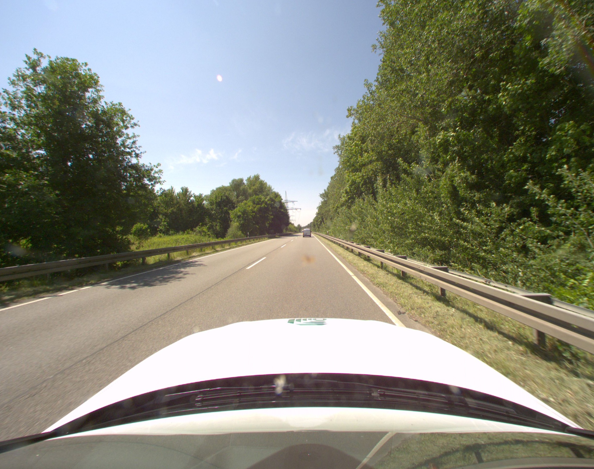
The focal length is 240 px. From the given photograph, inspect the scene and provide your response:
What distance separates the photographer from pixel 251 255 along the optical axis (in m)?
14.6

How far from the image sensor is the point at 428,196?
867cm

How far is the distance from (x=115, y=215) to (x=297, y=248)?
467 inches

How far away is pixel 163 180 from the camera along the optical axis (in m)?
13.4

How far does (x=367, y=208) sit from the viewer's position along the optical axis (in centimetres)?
1812

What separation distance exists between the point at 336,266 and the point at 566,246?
6.38m

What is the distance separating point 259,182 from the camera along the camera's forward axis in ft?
211

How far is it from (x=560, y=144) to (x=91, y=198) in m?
16.1

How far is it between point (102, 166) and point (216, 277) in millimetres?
7054

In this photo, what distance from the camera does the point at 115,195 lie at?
10293 mm

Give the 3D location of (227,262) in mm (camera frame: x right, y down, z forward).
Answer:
(-3375, 1347, 11861)

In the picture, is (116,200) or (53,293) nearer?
(53,293)

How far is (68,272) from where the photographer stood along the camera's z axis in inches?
331

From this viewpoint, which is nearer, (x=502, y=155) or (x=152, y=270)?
(x=502, y=155)

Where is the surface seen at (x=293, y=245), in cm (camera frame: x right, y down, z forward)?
(-29, 106, 2365)

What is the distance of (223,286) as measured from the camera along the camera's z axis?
661 centimetres

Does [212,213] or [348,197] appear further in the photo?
[212,213]

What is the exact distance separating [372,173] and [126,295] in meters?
15.9

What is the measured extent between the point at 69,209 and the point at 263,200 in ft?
131

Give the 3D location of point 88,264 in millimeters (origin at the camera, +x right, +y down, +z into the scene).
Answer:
(-6855, 970, 8139)

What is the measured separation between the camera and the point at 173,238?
48353 millimetres

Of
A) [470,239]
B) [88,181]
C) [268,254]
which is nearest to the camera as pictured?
[470,239]

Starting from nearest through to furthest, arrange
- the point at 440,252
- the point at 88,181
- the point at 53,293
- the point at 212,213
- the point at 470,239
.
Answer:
1. the point at 53,293
2. the point at 470,239
3. the point at 440,252
4. the point at 88,181
5. the point at 212,213
